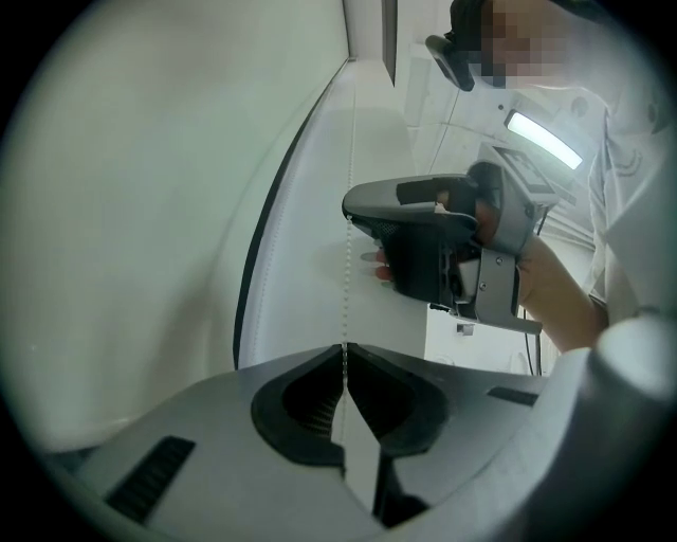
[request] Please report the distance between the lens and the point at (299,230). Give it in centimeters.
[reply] roughly 22.0 cm
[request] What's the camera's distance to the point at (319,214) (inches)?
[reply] roughly 8.7 in
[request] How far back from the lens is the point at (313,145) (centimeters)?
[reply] roughly 27.4 cm
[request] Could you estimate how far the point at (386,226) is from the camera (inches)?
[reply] roughly 5.0 in
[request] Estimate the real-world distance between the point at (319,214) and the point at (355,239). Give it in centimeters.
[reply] roughly 6.8 cm
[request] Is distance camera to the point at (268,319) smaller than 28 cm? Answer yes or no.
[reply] yes
